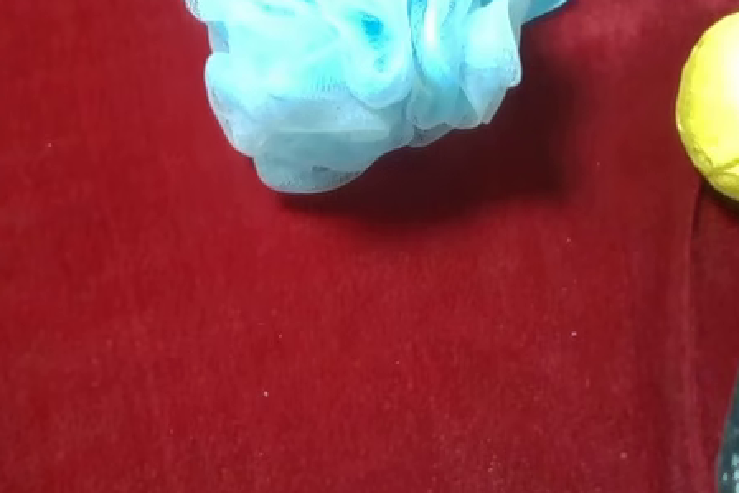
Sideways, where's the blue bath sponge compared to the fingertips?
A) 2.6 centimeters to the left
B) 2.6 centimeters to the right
B) 2.6 centimeters to the right
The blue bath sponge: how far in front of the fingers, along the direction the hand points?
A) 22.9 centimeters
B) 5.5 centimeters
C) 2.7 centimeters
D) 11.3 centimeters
A) 22.9 centimeters
